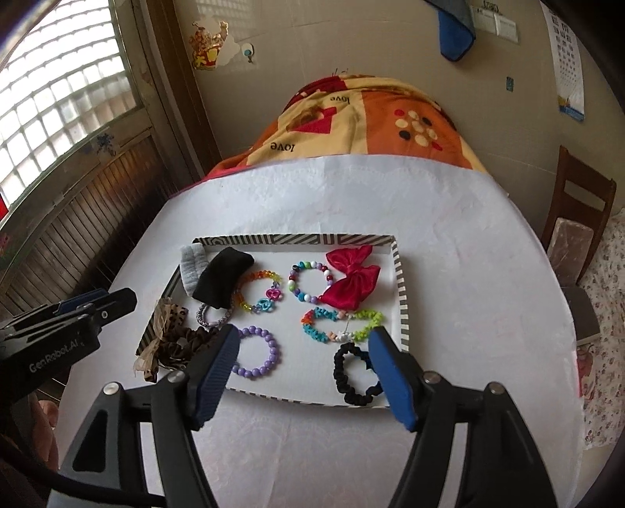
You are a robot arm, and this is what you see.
[INFO] the striped-rim tray @ (401, 297) compared to point (234, 321), nearer: the striped-rim tray @ (401, 297)
[INFO] the black scrunchie @ (358, 375) compared to the red bow @ (350, 279), nearer: the black scrunchie
[INFO] point (299, 246) compared to point (388, 82), nearer: point (299, 246)
[INFO] point (365, 297) compared to point (245, 251), nearer: point (365, 297)
[INFO] Euclidean the striped-rim tray @ (401, 297)–the black scrunchie @ (358, 375): 0.10 meters
[INFO] point (130, 341) camera range: 0.31 meters
